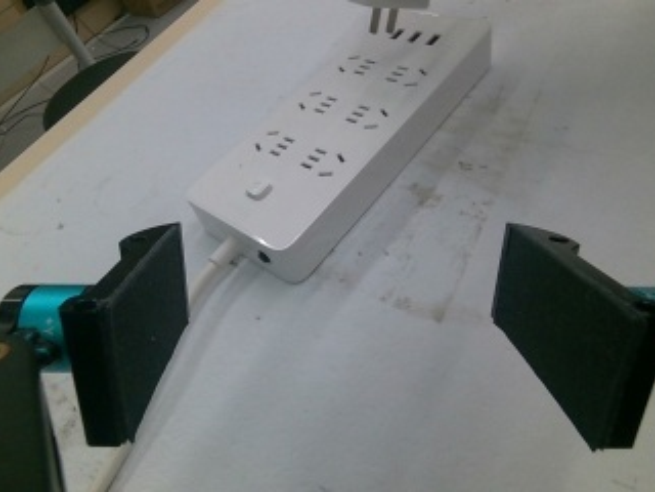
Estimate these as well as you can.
Q1. Depth-wise, the spot at <244, 441> or the spot at <596, 70>: which comes first?
A1. The spot at <244, 441>

Q2. Let me know the depth of the spot at <576, 160>. Measure in inches.
A2. 9.7 inches

Q3. The spot at <549, 372> is how far from the camera? Measure in inches.
A3. 3.6 inches

